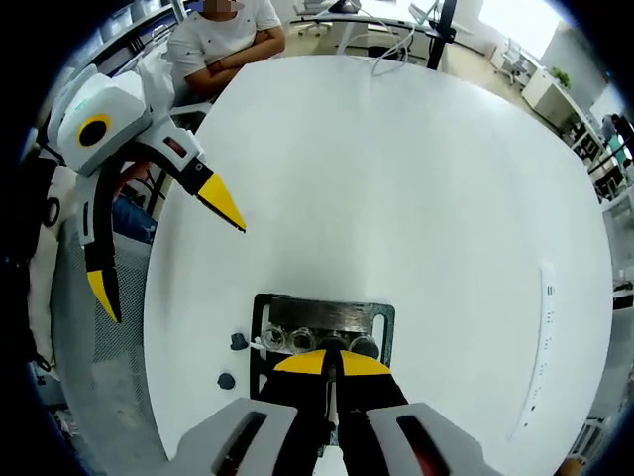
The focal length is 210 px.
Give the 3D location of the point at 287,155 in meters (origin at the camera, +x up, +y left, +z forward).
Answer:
(0.122, 0.051, 0.245)

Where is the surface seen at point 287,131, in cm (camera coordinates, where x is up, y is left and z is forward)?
(16.7, 5.6, 25.6)

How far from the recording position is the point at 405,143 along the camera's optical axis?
24.5 cm

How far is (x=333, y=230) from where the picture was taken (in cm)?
21.7

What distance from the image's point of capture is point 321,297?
20.0 cm

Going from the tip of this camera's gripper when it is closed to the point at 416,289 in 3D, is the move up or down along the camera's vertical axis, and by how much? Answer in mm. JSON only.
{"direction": "up", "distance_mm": 23}

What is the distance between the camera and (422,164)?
9.27 inches

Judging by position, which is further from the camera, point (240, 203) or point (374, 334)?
point (240, 203)

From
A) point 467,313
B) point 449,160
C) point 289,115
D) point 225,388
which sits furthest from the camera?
point 289,115

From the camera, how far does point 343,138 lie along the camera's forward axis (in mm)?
249

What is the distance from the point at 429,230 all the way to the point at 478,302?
0.105 metres

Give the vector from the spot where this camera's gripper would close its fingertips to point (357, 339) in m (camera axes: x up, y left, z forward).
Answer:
(-0.002, -0.017, 0.013)

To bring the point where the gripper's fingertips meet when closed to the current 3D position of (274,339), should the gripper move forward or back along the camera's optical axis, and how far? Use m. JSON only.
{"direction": "forward", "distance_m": 0.021}

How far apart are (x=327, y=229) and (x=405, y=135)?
182 mm

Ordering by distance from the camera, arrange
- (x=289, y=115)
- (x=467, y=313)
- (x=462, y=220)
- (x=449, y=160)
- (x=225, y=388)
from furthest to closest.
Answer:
(x=289, y=115)
(x=449, y=160)
(x=462, y=220)
(x=467, y=313)
(x=225, y=388)

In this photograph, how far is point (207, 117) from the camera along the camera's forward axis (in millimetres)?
282

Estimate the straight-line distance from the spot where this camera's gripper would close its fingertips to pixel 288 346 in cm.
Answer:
3.9

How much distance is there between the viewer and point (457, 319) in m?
0.188

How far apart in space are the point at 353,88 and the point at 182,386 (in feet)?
1.700

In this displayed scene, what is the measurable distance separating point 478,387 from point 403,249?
0.202 m

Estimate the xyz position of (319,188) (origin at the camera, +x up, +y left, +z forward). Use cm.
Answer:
(7.0, 0.9, 23.0)

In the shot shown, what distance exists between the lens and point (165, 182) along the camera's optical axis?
1.091 meters

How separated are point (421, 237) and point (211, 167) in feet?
0.947

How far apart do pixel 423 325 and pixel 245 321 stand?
18.3 cm

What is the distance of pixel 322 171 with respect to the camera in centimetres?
23.6

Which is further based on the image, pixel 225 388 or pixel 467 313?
pixel 467 313
